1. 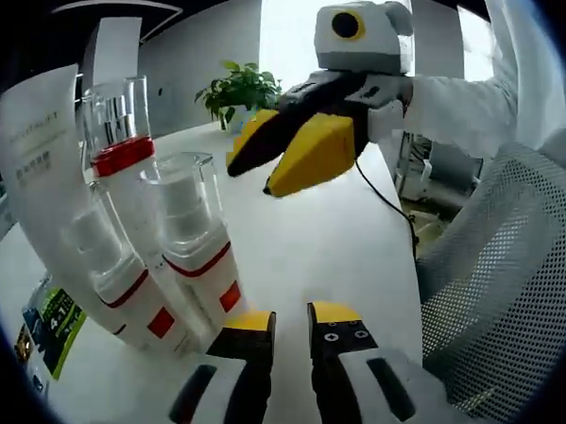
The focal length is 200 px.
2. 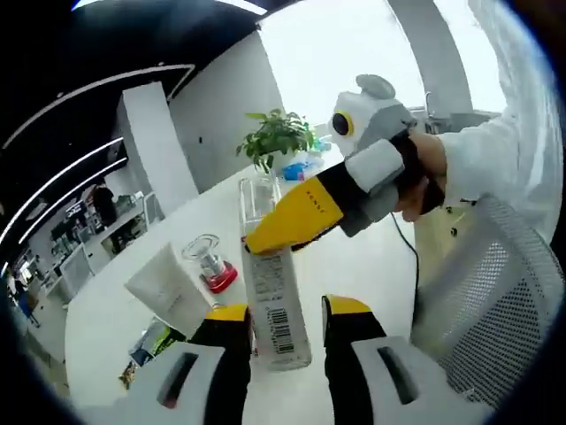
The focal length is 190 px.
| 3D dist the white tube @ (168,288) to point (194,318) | 4.1 cm |
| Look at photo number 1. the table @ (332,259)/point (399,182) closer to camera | the table @ (332,259) |
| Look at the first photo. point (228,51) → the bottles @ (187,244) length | 281.8 cm |
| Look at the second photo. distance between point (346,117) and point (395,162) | 8.3 cm |
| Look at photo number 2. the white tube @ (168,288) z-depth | 13.3 cm |
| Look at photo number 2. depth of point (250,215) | 11.1 cm |
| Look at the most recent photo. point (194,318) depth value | 14.6 cm |
